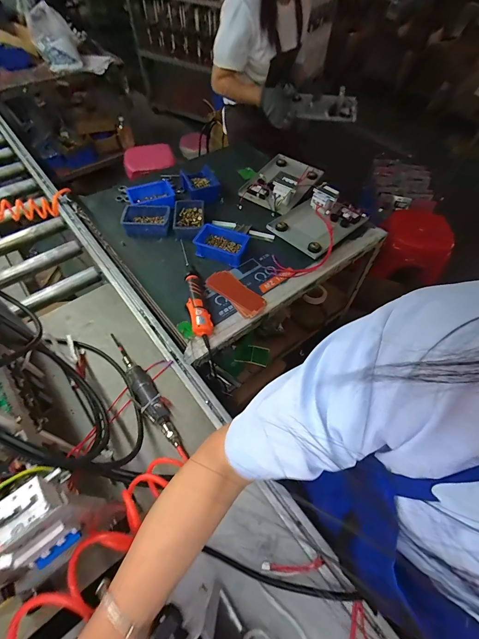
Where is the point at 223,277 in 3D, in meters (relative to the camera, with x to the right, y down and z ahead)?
(-0.047, -0.119, 0.852)

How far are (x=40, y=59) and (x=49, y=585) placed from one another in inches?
106.42

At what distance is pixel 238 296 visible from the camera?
802 millimetres

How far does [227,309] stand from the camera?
31.57 inches

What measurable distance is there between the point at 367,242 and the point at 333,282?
29.9 centimetres

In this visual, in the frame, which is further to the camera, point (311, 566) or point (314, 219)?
point (314, 219)

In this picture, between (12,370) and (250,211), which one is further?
(250,211)

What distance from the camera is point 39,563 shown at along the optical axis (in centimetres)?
33.4

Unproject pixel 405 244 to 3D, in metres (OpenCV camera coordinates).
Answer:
(0.792, -0.357, 1.421)

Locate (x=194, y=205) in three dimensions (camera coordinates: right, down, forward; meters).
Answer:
(-0.148, -0.379, 0.995)

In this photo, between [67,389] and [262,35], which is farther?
[262,35]

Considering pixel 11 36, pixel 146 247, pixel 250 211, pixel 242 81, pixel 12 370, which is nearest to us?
pixel 12 370

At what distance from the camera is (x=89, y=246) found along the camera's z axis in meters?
0.970

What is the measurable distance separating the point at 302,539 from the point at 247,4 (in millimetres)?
1618

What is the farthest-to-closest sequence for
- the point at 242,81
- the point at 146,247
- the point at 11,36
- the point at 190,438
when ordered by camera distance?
1. the point at 11,36
2. the point at 242,81
3. the point at 146,247
4. the point at 190,438

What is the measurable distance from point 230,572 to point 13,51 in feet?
9.283

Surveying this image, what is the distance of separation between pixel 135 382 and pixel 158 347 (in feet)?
0.400

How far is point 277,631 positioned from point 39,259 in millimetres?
1093

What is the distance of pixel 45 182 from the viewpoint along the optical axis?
1157mm

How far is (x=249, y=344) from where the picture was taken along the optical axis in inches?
44.91

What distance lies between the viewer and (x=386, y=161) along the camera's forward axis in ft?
6.591

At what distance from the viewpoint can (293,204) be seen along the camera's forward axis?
103.2 cm

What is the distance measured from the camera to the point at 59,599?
1.061 feet
